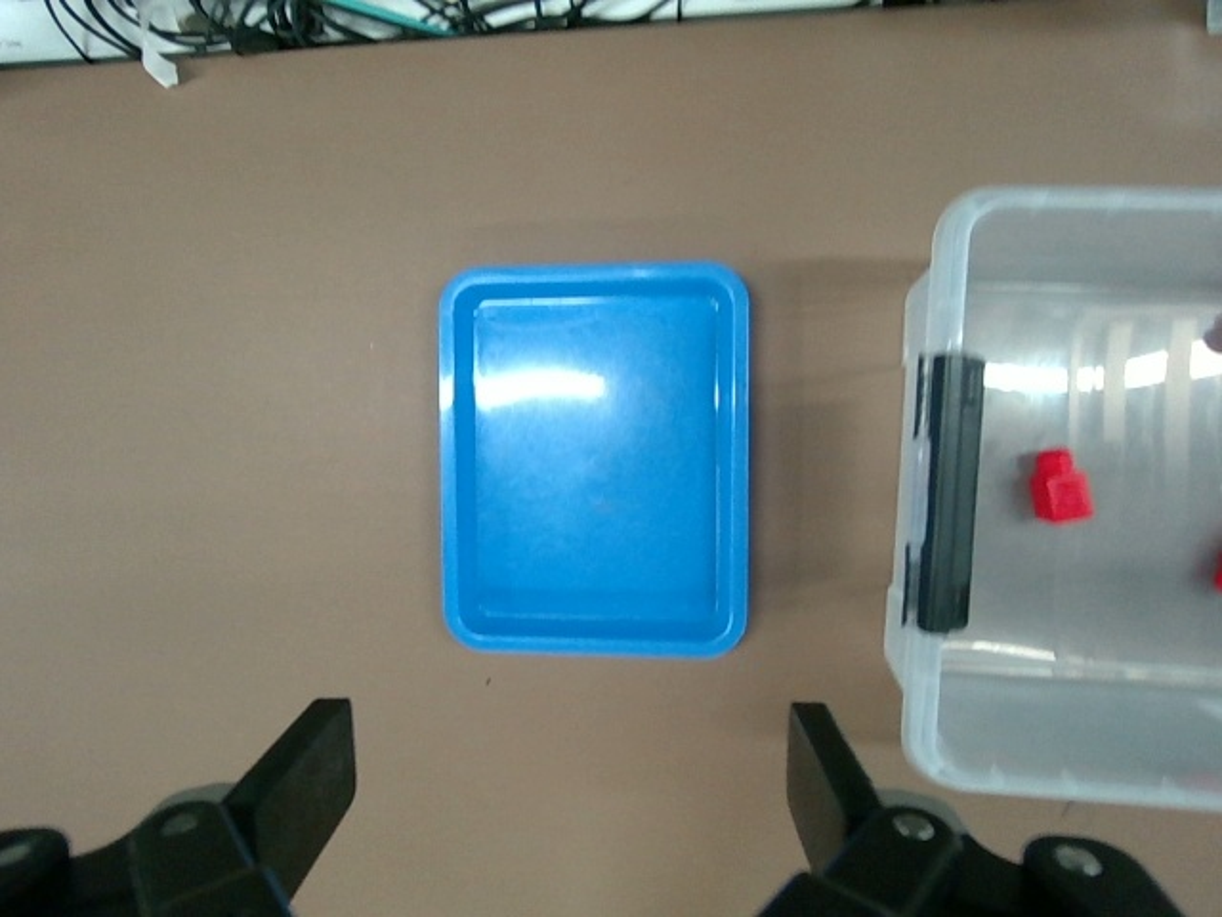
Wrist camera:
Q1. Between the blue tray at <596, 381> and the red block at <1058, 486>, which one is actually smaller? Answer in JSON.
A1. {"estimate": "red block"}

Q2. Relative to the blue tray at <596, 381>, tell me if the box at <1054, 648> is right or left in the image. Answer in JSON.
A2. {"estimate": "right"}

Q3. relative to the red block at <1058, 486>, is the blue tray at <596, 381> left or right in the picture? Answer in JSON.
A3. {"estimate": "left"}

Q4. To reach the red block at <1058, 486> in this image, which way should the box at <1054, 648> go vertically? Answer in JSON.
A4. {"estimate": "up"}

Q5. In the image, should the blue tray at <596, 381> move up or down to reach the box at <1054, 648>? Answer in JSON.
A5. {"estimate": "down"}

